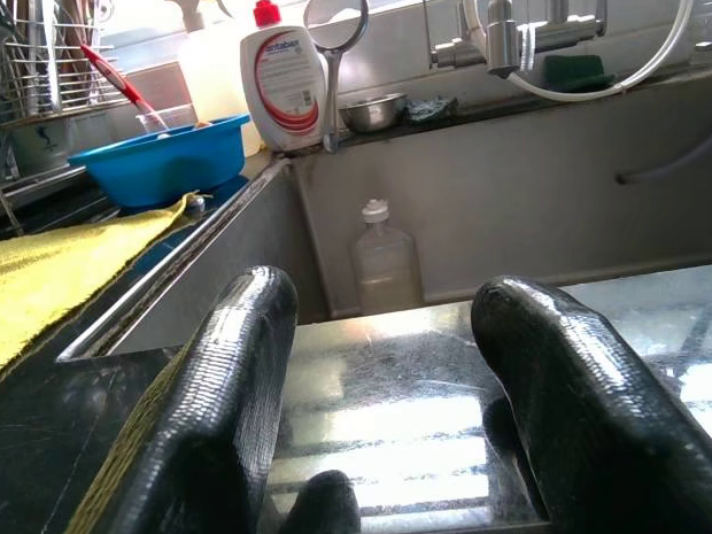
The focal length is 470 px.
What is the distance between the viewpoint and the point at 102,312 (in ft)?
0.707

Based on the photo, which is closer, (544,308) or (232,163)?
(544,308)

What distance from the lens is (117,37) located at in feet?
1.873

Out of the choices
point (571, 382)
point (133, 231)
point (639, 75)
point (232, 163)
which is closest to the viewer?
point (571, 382)

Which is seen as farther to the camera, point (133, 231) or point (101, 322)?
point (133, 231)

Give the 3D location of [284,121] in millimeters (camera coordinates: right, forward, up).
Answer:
(-81, 529, 167)

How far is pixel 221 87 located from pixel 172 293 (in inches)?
14.74

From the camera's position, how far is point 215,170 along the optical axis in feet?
1.386

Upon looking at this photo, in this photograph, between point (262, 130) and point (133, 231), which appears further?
point (262, 130)

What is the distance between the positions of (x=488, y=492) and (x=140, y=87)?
63.1 cm

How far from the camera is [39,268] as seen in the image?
0.974ft

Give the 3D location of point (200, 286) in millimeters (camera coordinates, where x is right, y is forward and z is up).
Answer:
(-94, 281, -12)

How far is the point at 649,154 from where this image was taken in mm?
521

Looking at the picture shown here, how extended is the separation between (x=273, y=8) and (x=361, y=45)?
10.7cm

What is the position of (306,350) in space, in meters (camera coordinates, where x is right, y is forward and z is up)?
(-0.015, 0.138, -0.025)

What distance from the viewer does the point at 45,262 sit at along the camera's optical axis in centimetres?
30.6

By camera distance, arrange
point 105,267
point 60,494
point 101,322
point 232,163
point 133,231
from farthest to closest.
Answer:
point 232,163 > point 133,231 > point 105,267 > point 101,322 > point 60,494

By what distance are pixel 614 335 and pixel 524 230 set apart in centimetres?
53.4

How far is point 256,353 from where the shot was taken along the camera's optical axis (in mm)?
69

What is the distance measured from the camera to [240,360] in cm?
6.5

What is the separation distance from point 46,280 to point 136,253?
0.161 feet

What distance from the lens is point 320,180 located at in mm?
560

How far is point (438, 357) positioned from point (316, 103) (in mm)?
463
